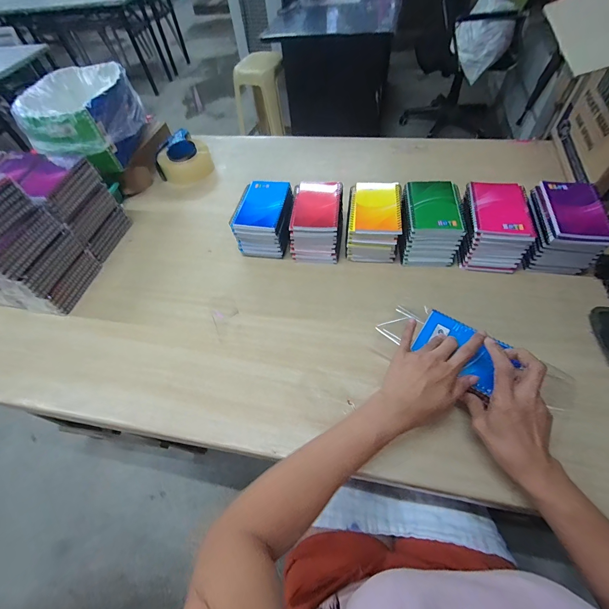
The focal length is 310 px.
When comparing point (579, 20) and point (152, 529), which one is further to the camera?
point (152, 529)

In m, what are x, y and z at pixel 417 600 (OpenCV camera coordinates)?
(0.076, 0.199, 0.212)

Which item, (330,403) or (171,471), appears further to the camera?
(171,471)

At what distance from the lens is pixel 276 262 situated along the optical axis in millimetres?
658

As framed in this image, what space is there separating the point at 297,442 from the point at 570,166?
2.772 ft

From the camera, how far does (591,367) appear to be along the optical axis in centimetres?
46.9

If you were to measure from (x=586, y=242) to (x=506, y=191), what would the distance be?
0.151 meters

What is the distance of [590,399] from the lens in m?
0.436

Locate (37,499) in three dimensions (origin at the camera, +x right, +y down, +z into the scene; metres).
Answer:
(-1.142, 0.834, 1.342)

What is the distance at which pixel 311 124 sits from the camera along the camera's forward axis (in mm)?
2280

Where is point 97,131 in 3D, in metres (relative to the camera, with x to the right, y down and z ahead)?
(-0.450, -0.376, 0.683)

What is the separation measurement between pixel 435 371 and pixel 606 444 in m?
0.257

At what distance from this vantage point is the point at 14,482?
1.423 metres

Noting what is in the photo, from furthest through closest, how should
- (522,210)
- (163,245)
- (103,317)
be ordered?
(163,245)
(103,317)
(522,210)

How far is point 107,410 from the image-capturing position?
500mm

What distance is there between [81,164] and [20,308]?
32.1 centimetres

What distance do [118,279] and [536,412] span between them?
2.452 feet

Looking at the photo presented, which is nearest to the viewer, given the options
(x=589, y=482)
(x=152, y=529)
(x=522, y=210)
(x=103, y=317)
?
(x=589, y=482)

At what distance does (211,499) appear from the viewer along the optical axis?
127.2 cm

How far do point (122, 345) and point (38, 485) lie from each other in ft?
4.545

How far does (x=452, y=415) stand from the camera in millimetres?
448

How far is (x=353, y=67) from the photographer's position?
1876mm
